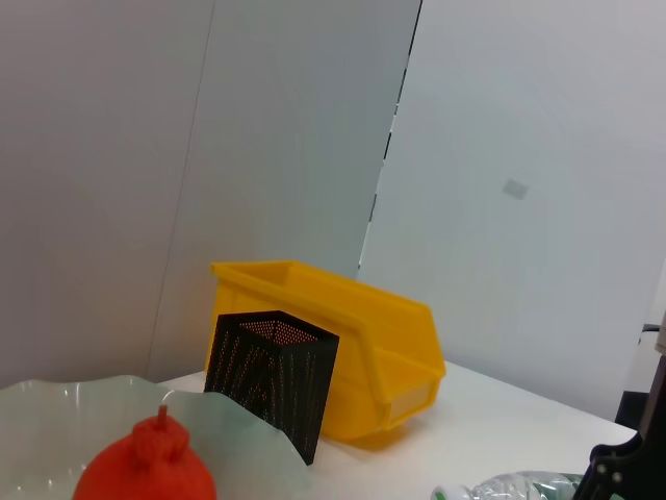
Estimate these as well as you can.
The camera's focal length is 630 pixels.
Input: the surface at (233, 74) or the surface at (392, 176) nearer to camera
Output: The surface at (233, 74)
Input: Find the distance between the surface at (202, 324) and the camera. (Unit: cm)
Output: 70.5 cm
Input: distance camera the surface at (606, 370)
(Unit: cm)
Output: 85.0 cm
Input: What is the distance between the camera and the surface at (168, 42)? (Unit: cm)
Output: 57.0 cm
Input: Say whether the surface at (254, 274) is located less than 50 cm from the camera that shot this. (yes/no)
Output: No
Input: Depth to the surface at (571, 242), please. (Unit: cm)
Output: 86.1 cm
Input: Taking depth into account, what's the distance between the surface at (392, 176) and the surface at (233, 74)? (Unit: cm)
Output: 37.1 cm
